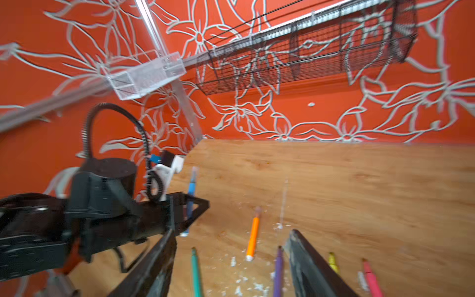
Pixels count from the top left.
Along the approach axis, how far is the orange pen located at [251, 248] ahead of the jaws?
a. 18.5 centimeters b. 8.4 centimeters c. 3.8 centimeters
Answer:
a
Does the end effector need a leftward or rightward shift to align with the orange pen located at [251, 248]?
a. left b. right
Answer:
b
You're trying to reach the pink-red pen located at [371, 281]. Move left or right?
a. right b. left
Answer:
a
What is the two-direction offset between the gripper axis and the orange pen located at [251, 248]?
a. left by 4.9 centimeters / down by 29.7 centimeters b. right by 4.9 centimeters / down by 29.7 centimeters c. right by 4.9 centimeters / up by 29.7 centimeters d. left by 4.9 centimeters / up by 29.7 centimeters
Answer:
b
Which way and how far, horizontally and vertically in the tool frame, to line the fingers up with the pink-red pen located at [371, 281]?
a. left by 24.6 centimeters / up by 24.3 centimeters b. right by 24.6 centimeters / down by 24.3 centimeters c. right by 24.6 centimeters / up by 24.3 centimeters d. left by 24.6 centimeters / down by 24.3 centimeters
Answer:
b
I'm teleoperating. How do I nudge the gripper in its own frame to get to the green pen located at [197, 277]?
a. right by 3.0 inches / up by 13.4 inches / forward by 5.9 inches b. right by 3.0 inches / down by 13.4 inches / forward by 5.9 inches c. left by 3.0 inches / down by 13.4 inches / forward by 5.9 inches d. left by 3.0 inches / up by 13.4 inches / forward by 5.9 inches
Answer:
c
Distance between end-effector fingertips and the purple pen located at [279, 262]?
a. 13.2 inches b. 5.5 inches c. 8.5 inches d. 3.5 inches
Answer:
a
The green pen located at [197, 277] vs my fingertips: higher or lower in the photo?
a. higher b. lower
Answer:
b
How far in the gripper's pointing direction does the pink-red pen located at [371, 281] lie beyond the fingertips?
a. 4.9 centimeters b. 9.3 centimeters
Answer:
b
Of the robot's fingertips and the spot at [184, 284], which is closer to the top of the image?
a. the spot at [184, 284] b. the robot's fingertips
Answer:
b
